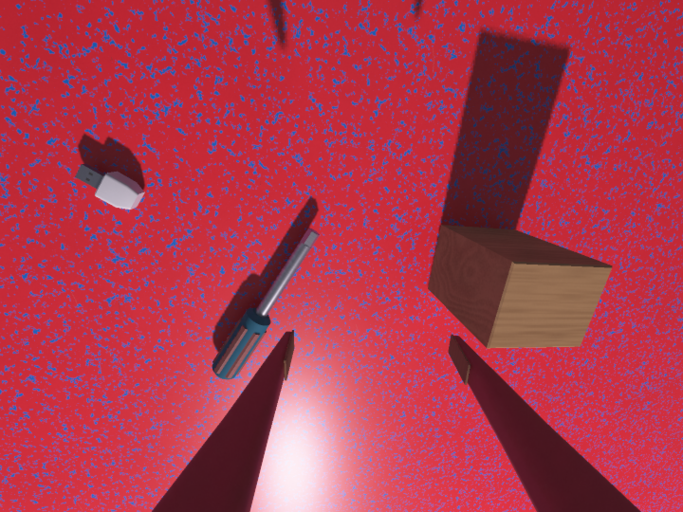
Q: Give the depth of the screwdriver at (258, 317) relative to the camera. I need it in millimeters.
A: 202 mm
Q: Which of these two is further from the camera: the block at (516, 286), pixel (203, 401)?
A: pixel (203, 401)
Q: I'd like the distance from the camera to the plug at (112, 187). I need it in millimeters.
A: 165 mm
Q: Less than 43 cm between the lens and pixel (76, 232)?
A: yep
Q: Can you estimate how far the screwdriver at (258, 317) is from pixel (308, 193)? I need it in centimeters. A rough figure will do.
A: 9 cm
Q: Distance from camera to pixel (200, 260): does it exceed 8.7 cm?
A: yep
